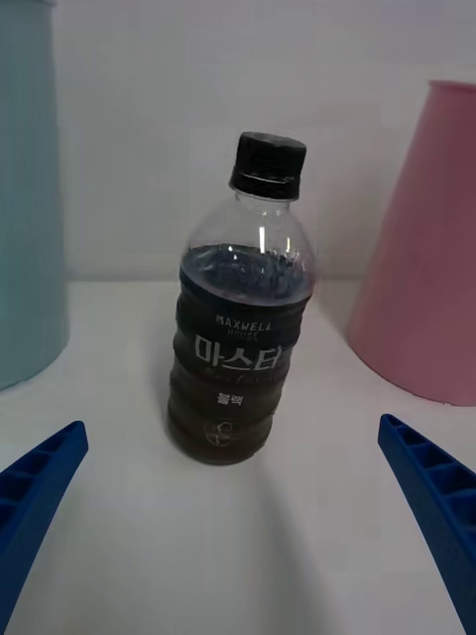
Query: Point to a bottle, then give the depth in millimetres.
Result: (241, 314), 174 mm
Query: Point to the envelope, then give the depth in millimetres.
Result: I can't see the envelope here.
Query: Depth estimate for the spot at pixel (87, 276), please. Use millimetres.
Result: Looks like 404 mm.
